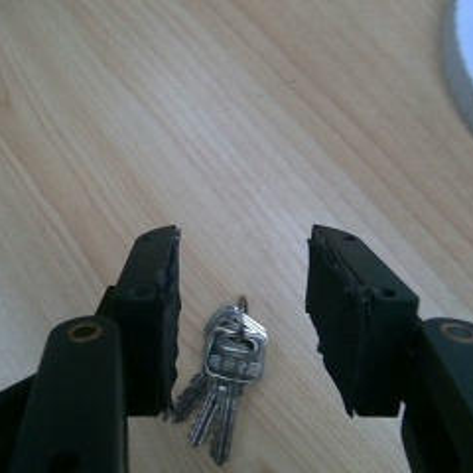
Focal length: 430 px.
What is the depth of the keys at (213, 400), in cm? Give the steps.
Real span ~ 5.7 cm
Edges: (195, 446), (247, 316)
Apparent span = sqrt((247 - 195)**2 + (446 - 316)**2) = 140 px
Depth = focal length * real span / apparent span = 430 * 5.7 / 140 = 17.5 cm
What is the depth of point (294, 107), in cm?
21.2
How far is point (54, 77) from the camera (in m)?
0.226
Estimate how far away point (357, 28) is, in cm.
22.2
